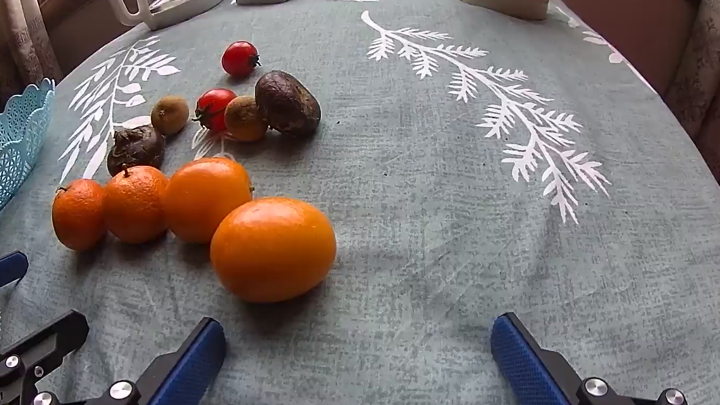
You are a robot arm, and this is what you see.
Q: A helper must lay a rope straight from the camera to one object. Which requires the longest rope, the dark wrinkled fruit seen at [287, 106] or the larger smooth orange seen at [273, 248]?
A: the dark wrinkled fruit
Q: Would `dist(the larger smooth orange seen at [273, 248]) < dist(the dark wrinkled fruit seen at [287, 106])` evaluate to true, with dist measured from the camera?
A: yes
